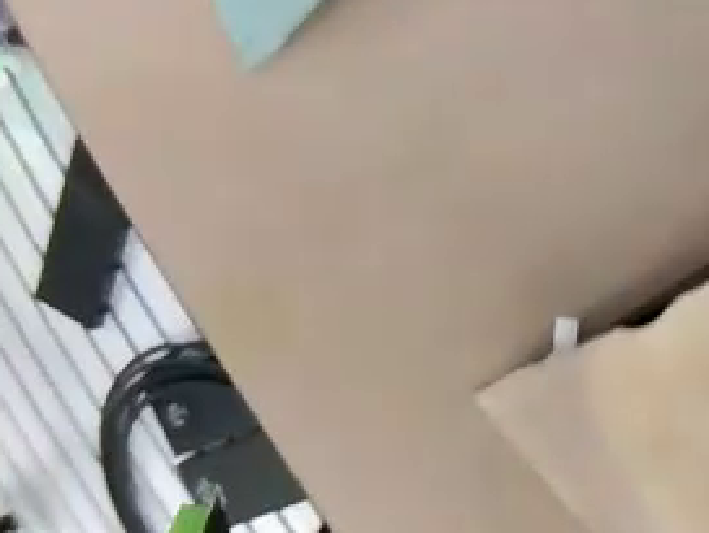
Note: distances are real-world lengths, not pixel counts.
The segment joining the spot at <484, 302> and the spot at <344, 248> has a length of 7.5 centimetres.
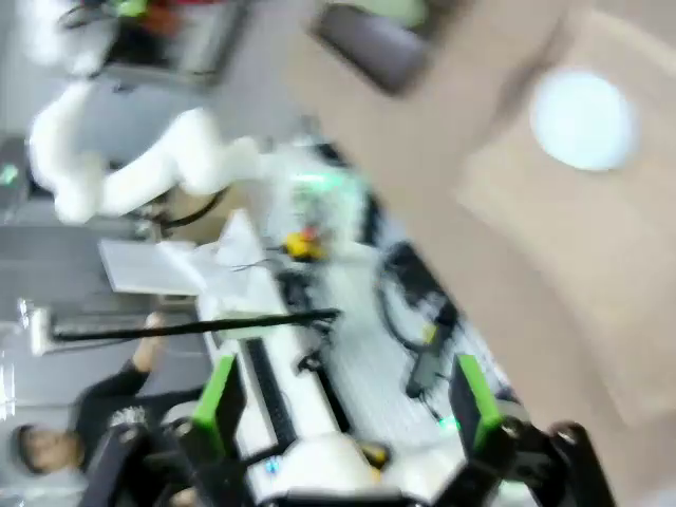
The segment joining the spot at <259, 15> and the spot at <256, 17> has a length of 5.9 centimetres.
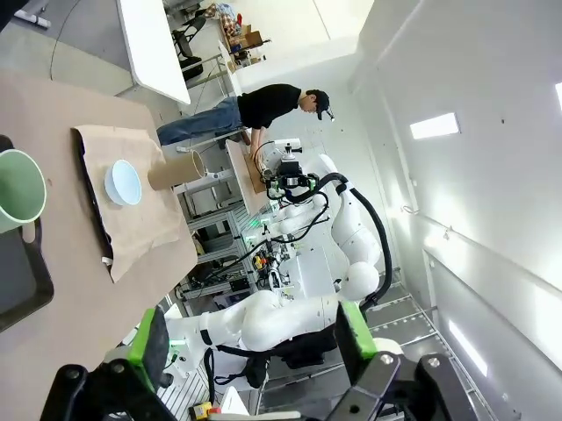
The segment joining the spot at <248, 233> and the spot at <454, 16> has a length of 230.0 centimetres.
